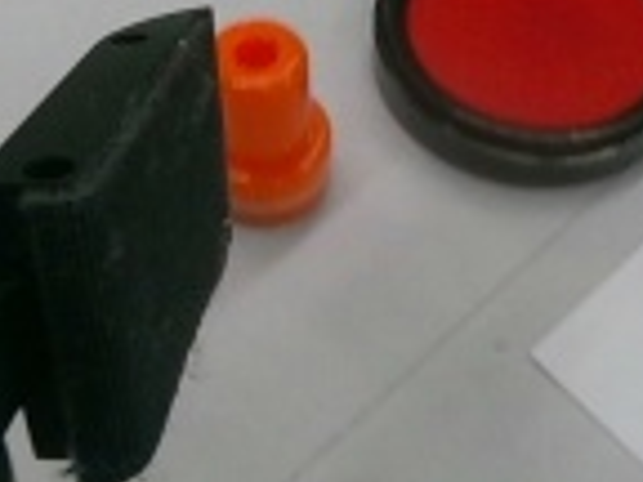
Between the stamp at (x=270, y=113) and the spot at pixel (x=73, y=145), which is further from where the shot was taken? stamp at (x=270, y=113)
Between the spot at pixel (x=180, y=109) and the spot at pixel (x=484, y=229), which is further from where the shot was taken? spot at pixel (x=484, y=229)
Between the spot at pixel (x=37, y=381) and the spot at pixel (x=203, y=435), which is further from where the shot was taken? spot at pixel (x=203, y=435)
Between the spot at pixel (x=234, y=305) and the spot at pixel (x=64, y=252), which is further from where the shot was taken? spot at pixel (x=234, y=305)
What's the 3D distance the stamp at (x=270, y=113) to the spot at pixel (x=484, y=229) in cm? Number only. 5.0
